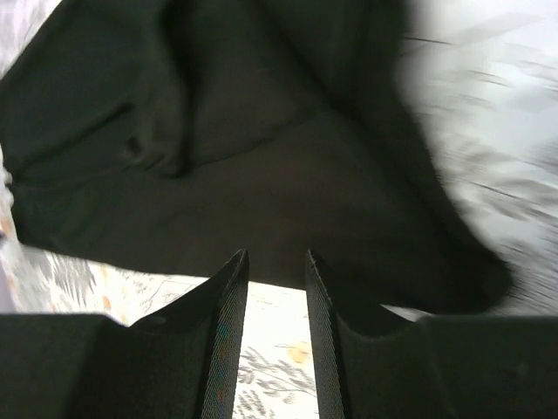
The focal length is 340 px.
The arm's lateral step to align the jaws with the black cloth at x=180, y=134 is 6.0cm left.
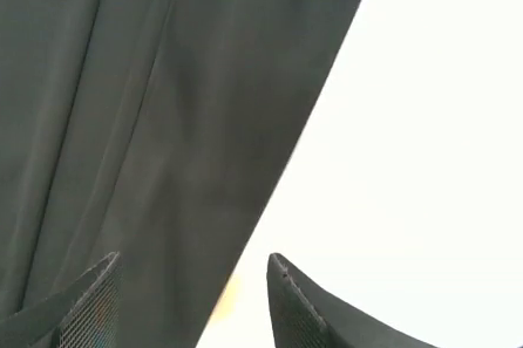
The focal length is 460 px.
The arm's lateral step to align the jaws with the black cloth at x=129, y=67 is 3.7cm left.
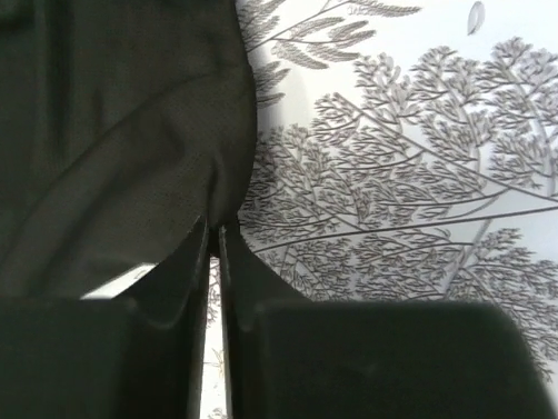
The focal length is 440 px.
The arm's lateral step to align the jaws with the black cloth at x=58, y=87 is 6.0cm left.
